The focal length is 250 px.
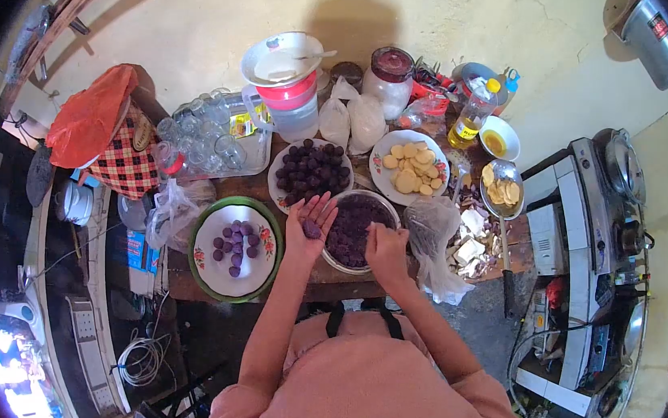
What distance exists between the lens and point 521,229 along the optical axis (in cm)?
60.1

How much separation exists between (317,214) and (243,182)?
0.288 metres

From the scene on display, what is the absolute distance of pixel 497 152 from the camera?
629 millimetres

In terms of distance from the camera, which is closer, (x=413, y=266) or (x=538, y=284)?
(x=413, y=266)

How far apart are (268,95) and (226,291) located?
1.447 ft

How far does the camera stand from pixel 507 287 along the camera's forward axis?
126.9cm

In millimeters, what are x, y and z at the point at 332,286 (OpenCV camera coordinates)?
(-4, 183, 568)

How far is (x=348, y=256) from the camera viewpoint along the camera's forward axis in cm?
53.4

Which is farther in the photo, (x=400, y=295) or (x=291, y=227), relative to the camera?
(x=291, y=227)

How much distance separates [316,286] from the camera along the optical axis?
1.890ft

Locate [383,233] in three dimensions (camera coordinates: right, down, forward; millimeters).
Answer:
(83, 42, 412)

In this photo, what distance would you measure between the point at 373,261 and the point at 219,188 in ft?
1.577

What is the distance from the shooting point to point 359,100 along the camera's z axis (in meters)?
0.537

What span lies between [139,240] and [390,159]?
1.274 meters

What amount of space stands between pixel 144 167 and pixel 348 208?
2.149 feet

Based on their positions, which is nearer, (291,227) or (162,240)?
(291,227)

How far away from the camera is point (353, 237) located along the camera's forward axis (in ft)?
1.806

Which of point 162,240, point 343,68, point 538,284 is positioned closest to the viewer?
point 162,240

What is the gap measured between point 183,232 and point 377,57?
644 millimetres

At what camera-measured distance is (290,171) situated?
0.607 m

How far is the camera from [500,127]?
62.2cm

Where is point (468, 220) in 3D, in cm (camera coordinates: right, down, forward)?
(33.9, 2.7, 56.2)

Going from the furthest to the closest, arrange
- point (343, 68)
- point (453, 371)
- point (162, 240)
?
point (343, 68), point (162, 240), point (453, 371)
